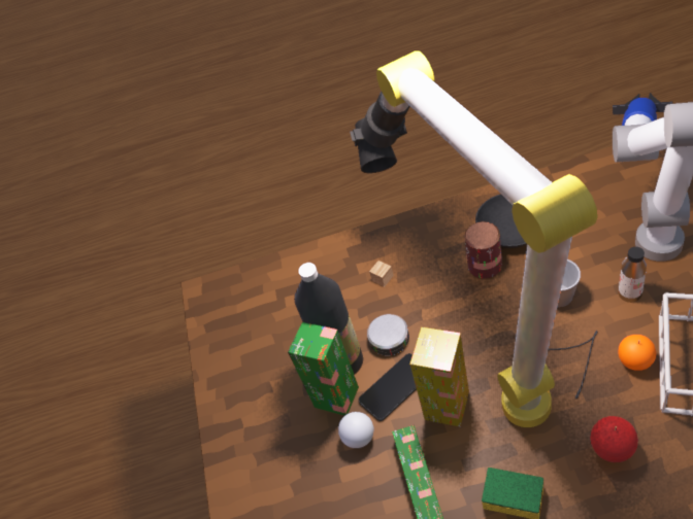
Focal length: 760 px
The actual distance between the bottle near <327, 310> and the block near <382, 273> is close to one foot.
Checking the block near <382, 273> against the bottle near <327, 310>, the farther from the camera turns out to be the block.
Between the point at <504, 343> and the box near <440, 376>, the distance is one foot.
Measured from the camera, the closer of the can near <483, 249> and the box near <440, 376> is the box.
Measured from the camera, the point at <490, 464> is five feet away.
The estimated distance from the point at <98, 479> to the can near <483, 249> is five feet.
In the depth comparison of the point at <504, 343> and the point at <619, 444>, the closer one is the point at <619, 444>.
Measured from the camera, the farther of the point at <502, 230> and the point at <407, 470> is the point at <502, 230>.
